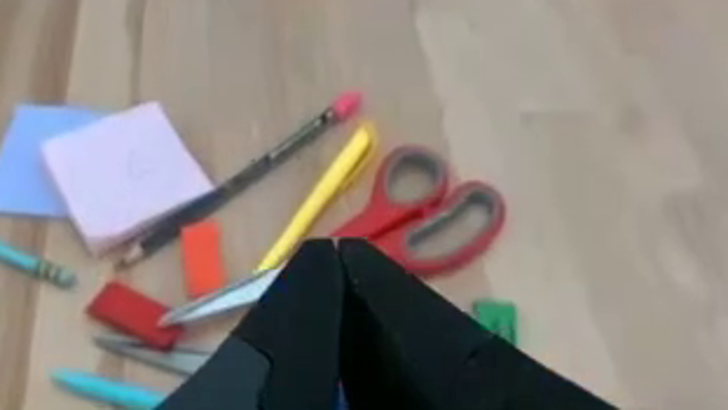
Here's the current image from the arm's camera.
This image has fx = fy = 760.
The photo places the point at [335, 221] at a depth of 0.42 m.
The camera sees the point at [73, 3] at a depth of 0.51 m.
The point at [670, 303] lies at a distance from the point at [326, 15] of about 0.28 m.
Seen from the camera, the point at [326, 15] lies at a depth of 0.52 m.
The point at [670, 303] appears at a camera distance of 0.41 m.
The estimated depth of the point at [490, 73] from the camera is 0.50 m.
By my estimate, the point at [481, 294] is 0.40 m from the camera.
